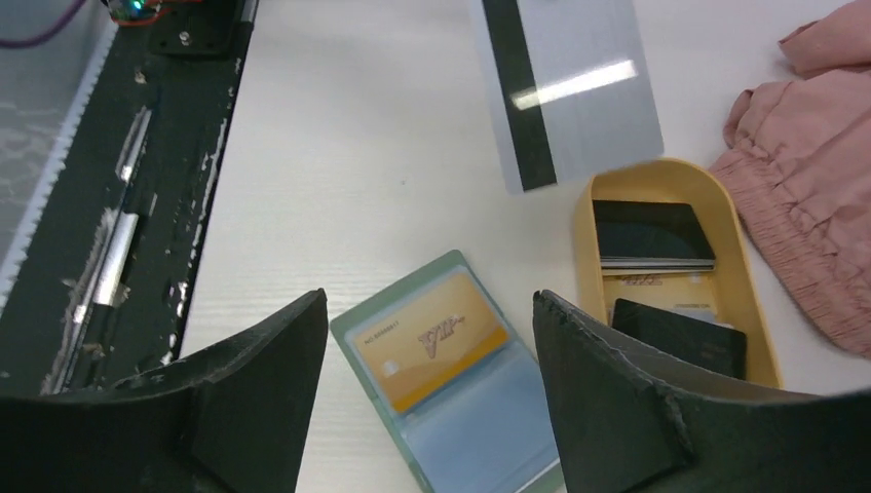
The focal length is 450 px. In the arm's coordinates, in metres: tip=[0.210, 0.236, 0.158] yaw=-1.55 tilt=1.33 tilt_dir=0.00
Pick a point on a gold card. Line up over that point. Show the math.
Gold card: pixel (421, 346)
Going straight down, the gripper lands at: (416, 371)
Offset right in the image ≈ 0.002 m
Offset up in the image ≈ 0.016 m
Image right, in the arm's axes = (cos(yaw), sin(yaw)) = (cos(-1.55), sin(-1.55)) = (0.021, -1.000)
Image up, in the arm's axes = (-sin(yaw), cos(yaw)) = (1.000, 0.021)
Move = offset right · image right + offset up · image up = 0.002 · (0.021, -1.000) + 0.016 · (1.000, 0.021) = (0.016, -0.002) m
Goal = tip + move = (0.210, 0.236) + (0.016, -0.002) = (0.226, 0.234) m
Distance to move = √(0.016² + (-0.002)²) = 0.016 m
Lined up before the move (within 0.02 m)? 0.016 < 0.02, so yes
